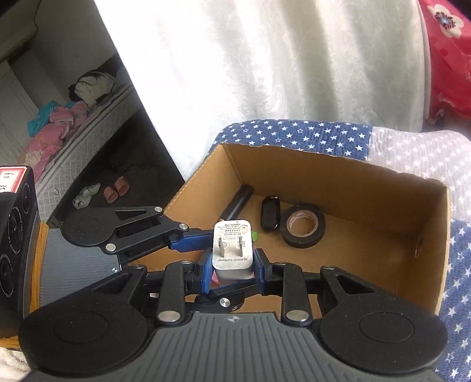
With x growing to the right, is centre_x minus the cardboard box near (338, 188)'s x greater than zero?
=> no
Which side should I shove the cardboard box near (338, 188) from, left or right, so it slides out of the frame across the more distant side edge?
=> right
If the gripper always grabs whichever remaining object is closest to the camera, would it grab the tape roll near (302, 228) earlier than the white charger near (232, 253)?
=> no
